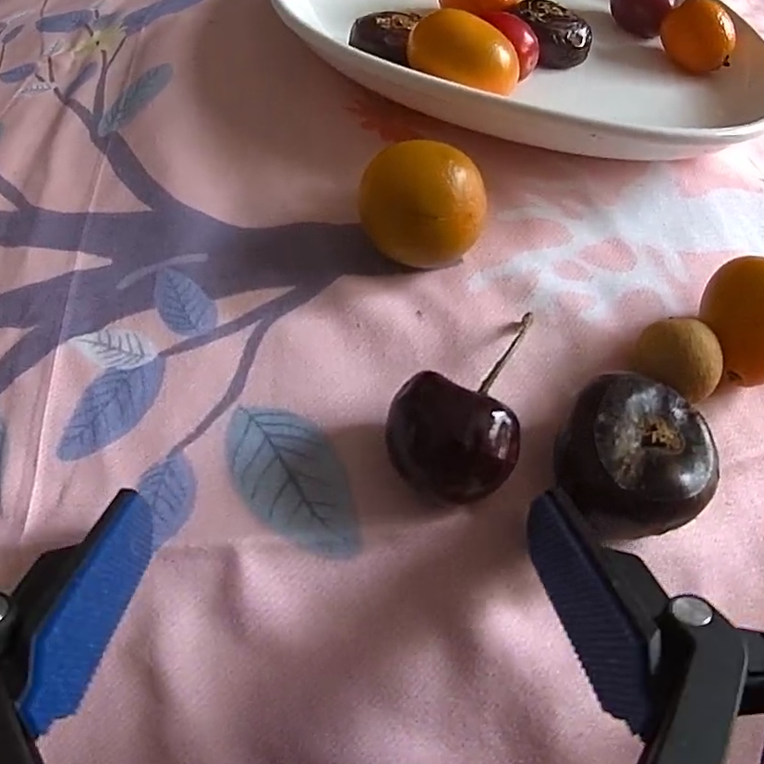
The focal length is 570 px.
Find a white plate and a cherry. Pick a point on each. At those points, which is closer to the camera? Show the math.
White plate: at (627, 103), depth ≈ 20.7 cm
Cherry: at (454, 442), depth ≈ 11.4 cm
Compare the depths: 11.4 < 20.7
Closer to the camera: cherry
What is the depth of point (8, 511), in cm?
12.4
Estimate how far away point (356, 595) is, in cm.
11.6
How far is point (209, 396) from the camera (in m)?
0.144
